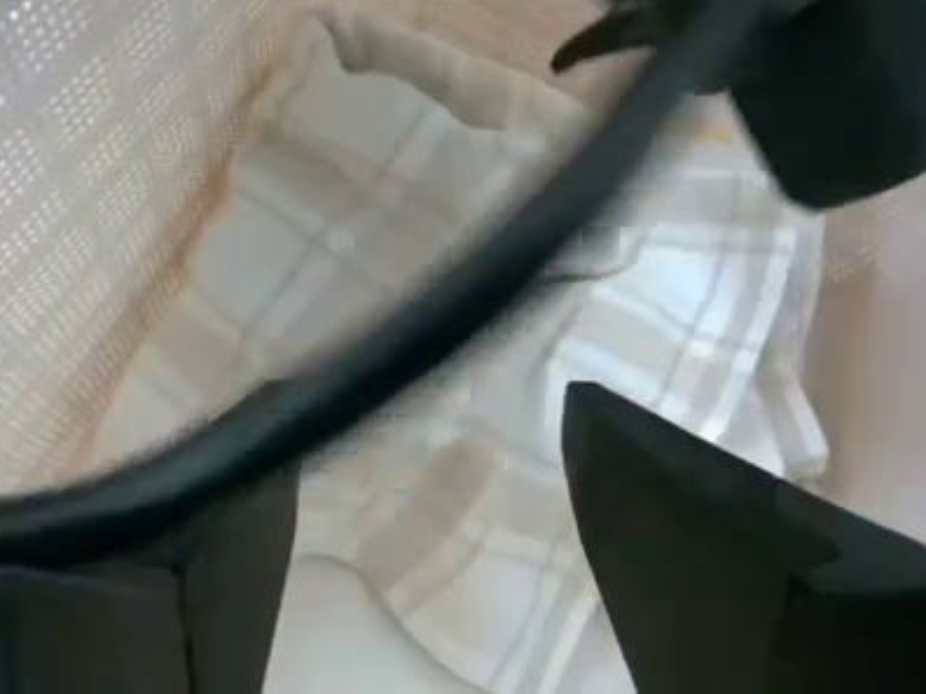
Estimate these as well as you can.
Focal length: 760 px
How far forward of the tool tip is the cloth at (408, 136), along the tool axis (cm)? Roughly 16.6 cm.
